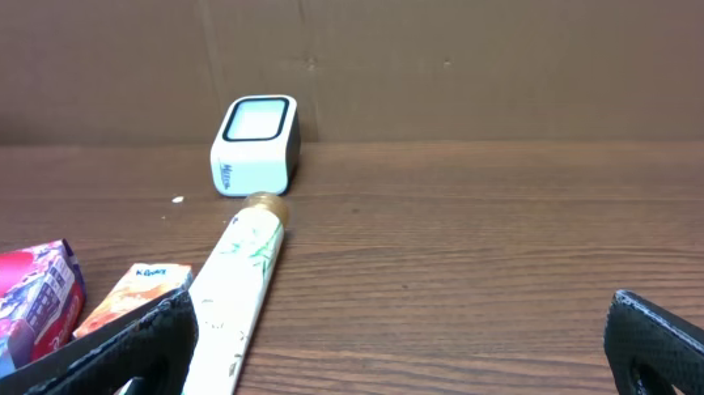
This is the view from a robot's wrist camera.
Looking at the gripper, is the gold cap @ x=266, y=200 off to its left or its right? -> Left
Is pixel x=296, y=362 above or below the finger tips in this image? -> Below
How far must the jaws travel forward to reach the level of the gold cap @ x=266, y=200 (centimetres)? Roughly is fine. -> 29 cm
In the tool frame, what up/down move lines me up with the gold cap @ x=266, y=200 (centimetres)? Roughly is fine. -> 14 cm down
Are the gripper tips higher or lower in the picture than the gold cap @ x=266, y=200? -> Lower
